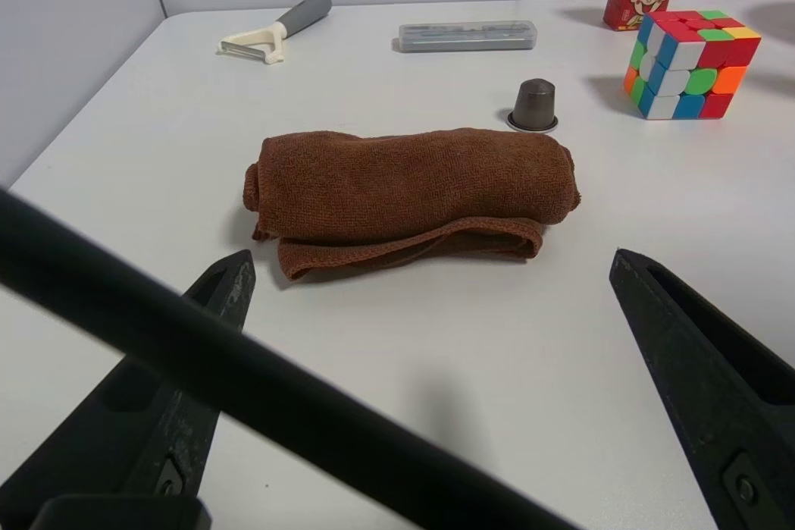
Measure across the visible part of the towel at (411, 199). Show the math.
Real size ≈ 6.3 cm
Edge pixels: (406, 135), (417, 258)
Size in pixels = √((417 − 406)² + (258 − 135)²) = 123 px
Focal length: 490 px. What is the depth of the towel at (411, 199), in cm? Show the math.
Depth = focal length × real size ÷ size in pixels = 490 × 6.3 ÷ 123 = 25.1 cm
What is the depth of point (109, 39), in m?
0.443
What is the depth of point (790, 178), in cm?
29.4
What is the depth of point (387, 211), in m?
0.231
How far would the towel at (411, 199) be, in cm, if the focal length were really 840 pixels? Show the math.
Depth = focal length × real size ÷ size in pixels = 840 × 6.3 ÷ 123 = 43.0 cm
